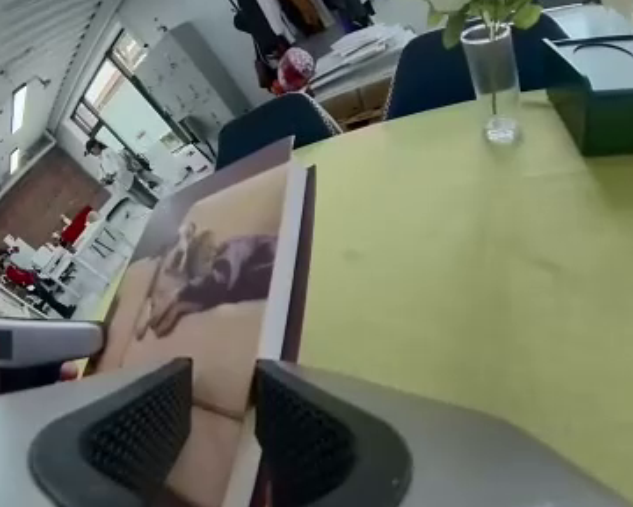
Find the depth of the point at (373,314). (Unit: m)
0.26 m.

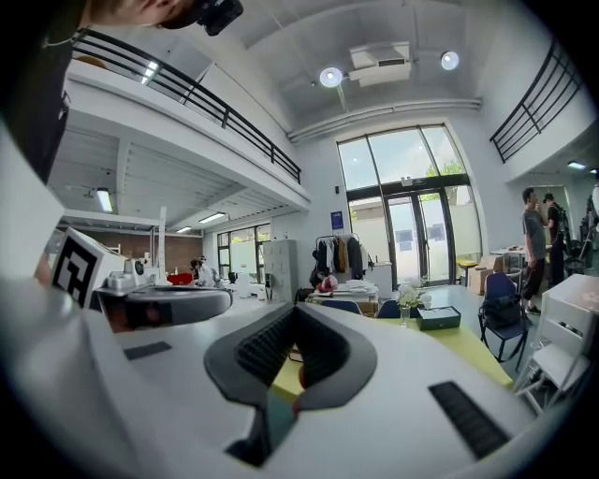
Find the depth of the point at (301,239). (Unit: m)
3.93 m.

